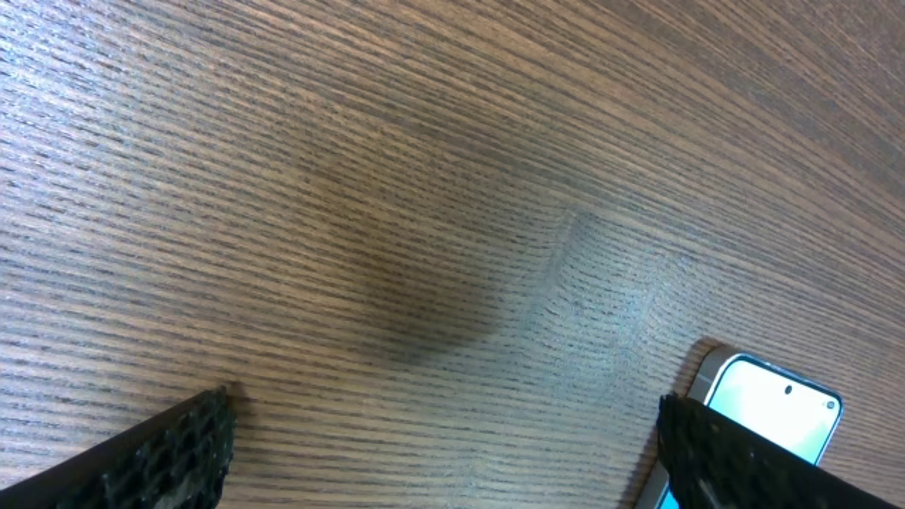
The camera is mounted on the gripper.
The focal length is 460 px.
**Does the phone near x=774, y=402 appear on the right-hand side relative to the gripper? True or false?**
true

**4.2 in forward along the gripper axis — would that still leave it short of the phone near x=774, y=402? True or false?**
false

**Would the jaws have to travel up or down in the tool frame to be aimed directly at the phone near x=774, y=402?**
down

